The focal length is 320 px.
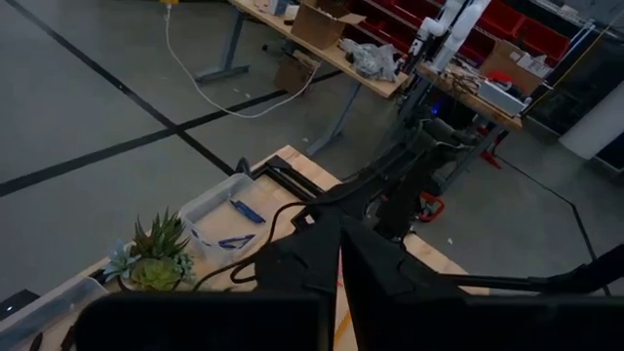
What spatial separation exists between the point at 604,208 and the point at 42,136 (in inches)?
261.58

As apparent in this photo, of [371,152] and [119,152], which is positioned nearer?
[119,152]

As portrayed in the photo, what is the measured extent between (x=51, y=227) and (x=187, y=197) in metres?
0.64

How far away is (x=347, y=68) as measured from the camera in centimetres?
216.8

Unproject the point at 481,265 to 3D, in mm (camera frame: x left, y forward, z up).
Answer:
(-1351, 2534, -707)

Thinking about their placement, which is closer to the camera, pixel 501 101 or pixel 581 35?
pixel 501 101

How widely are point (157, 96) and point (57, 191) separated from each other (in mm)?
1145

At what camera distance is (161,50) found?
2979 millimetres

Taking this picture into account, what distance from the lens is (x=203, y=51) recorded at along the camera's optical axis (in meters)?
3.31

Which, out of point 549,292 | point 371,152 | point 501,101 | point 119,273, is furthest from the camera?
point 371,152

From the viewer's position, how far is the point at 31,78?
2.03 meters

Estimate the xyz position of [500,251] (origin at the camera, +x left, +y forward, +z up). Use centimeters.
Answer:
(-167.7, 281.4, -65.4)

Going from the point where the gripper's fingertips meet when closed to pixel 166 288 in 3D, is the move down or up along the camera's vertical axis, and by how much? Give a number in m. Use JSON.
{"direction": "down", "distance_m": 0.154}

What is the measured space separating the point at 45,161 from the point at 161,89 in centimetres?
110.8

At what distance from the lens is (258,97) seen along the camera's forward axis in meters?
3.09

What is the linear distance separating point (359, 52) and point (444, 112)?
1.43 m

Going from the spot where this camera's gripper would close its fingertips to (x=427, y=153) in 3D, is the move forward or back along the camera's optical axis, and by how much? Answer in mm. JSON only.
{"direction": "forward", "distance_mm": 417}

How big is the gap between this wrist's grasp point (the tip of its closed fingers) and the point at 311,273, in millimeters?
45

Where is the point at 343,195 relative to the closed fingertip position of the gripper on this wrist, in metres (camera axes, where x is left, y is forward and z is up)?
(-0.036, 0.382, -0.008)

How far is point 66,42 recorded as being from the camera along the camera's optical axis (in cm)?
247.7

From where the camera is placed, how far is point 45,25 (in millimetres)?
2504

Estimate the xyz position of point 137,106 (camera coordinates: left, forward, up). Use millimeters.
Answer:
(1272, 2265, 517)

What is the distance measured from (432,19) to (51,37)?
2857 mm

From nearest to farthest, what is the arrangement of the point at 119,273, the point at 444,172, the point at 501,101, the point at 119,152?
the point at 119,273, the point at 119,152, the point at 501,101, the point at 444,172

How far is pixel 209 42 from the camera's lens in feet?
11.55

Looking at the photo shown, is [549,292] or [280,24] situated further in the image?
[280,24]

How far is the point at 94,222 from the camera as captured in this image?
59.82 inches
